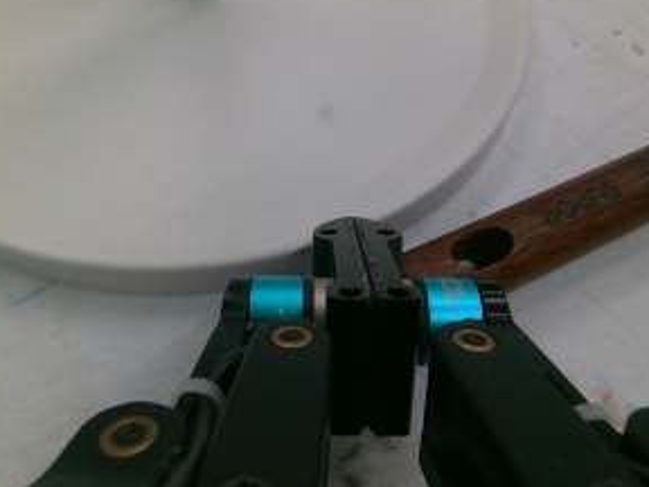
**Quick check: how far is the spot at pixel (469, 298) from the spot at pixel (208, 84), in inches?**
It comes to 3.7 inches.

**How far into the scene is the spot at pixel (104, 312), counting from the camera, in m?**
Approximately 0.114 meters.

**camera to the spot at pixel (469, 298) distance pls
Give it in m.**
The depth is 0.080 meters.

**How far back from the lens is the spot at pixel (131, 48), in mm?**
Approximately 141 millimeters.

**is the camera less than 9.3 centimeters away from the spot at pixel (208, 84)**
no

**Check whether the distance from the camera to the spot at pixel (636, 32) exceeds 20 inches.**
no

